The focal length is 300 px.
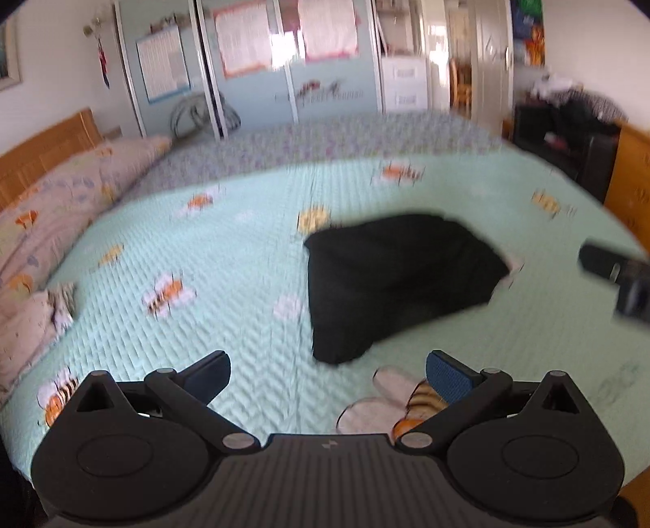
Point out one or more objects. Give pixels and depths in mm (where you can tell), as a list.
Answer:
- black garment (390,280): 435 mm
- small crumpled cloth (61,301)
- mint-green bee-print bedspread (228,260): 588 mm

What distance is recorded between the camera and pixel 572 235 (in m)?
0.499

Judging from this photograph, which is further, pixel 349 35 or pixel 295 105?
pixel 295 105

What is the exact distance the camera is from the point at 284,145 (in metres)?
1.191

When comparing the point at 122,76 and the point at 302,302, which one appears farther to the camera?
the point at 122,76

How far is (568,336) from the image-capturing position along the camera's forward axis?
340 mm

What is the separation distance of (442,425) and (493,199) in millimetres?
721

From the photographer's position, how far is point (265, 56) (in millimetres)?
1921

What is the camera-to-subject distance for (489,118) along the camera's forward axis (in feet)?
8.017

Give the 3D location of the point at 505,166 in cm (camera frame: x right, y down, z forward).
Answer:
(55.3, -35.8, 78.6)

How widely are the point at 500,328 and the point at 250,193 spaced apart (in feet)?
2.358

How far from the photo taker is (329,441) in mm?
61

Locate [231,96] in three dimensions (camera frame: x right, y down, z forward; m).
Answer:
(-0.829, -1.556, 2.131)

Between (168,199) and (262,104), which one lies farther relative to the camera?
(262,104)

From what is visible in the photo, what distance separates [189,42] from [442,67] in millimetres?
2557

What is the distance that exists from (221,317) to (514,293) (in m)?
0.476

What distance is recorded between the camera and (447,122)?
122.9 centimetres

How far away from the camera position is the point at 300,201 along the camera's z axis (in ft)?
2.414
